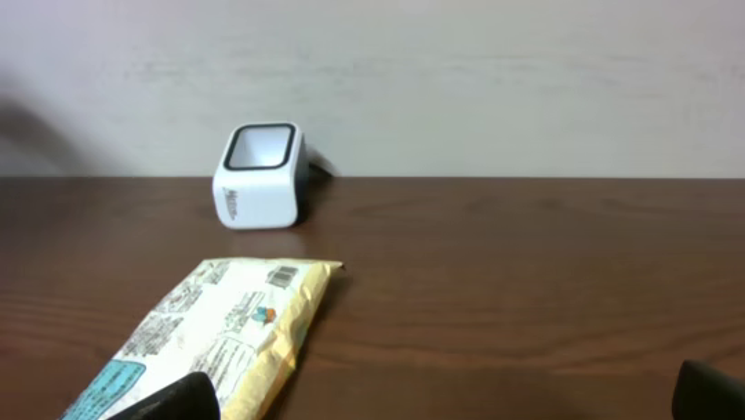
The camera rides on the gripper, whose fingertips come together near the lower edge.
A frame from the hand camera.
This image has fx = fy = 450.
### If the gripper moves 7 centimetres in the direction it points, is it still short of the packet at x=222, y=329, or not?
yes

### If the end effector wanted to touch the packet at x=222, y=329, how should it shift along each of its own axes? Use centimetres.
Move the gripper 14.6 centimetres to the left, 10.4 centimetres down and 17.7 centimetres forward.

